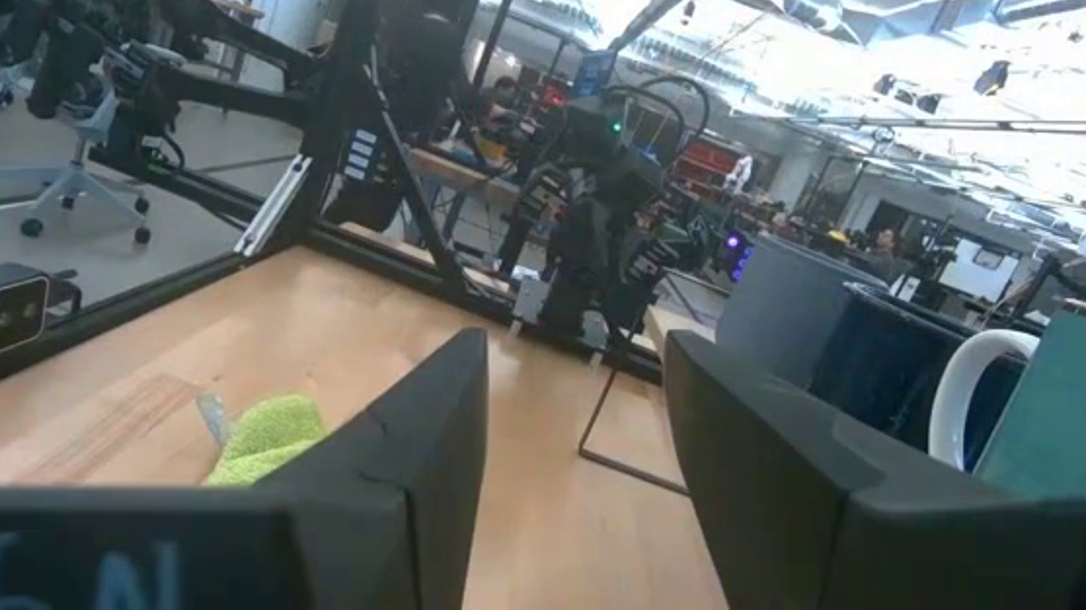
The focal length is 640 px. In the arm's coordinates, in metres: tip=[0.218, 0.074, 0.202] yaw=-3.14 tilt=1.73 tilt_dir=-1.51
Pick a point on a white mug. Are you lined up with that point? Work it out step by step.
White mug: pixel (997, 343)
Spot straight below the gripper: below the picture
Offset right in the picture ≈ 0.190 m
Offset up in the picture ≈ 0.139 m
Picture right, in the arm's axes = (cos(yaw), sin(yaw)) = (cos(-3.14), sin(-3.14)) = (-1.000, -0.002)
Picture up, in the arm's axes = (-sin(yaw), cos(yaw)) = (0.002, -1.000)
Move = offset right * picture right + offset up * picture up = 0.190 * (-1.000, -0.002) + 0.139 * (0.002, -1.000) = (-0.190, -0.139) m
Goal = tip + move = (0.218, 0.074) + (-0.190, -0.139) = (0.028, -0.065) m
Length of the move = sqrt((-0.190)^2 + (-0.139)^2) = 0.235 m
Lined up (within 0.02 m)? 0.235 >= 0.02, so no
